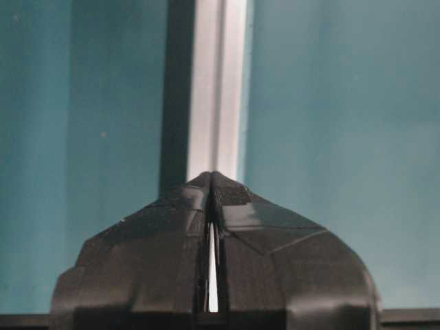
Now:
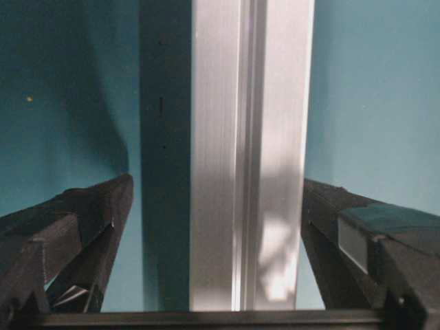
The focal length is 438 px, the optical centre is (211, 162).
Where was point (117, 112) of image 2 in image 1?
[147, 144]
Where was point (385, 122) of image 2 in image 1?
[285, 155]
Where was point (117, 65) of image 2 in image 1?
[149, 120]
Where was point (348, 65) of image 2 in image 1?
[266, 126]
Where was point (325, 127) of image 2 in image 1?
[254, 157]
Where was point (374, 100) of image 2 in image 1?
[279, 144]
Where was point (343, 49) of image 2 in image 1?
[263, 118]
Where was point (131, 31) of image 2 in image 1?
[158, 104]
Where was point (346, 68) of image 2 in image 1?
[265, 127]
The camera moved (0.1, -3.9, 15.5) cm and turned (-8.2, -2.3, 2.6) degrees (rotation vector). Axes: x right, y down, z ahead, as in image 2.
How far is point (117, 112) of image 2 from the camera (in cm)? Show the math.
Same point in image 1: (147, 144)
Lens distortion: small
Corrected for the turn = (147, 144) rotated by (8.2, 2.3, -2.6) degrees = (162, 83)
Parallax in x = 162 − 117 = 45 px
Pixels from centre = 162 − 211 = -49 px
Depth = (focal length × move right − pixels from centre × move ahead) / parallax = (438 × 0.1 − (-49) × 15.5) / 45 = (43.8 − (-759.5)) / 45 = 803.3 / 45 = 17.9 cm
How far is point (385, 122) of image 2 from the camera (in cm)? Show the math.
Same point in image 1: (285, 155)
Lens distortion: small
Corrected for the turn = (285, 155) rotated by (8.2, 2.3, -2.6) degrees = (303, 88)
Parallax in x = 303 − 385 = -82 px
Pixels from centre = 303 − 211 = 92 px
Depth = (focal length × move right − pixels from centre × move ahead) / parallax = (438 × 0.1 − 92 × 15.5) / (-82) = (43.8 − 1426) / (-82) = -1382.2 / (-82) = 16.9 cm
